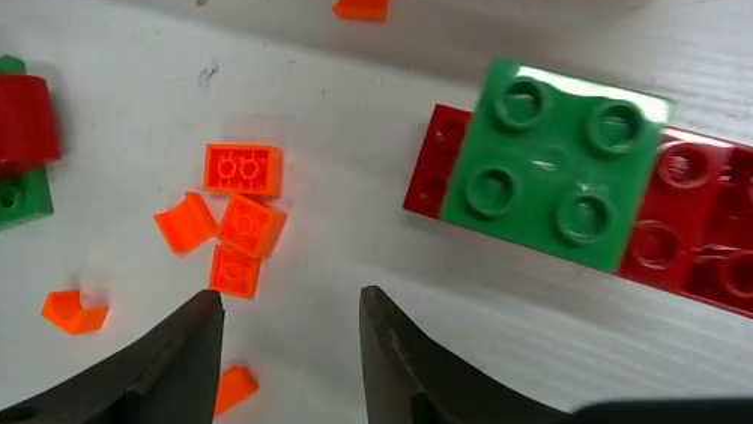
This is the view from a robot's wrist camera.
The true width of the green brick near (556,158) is 3.1 cm.
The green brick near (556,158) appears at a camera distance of 10.3 cm.
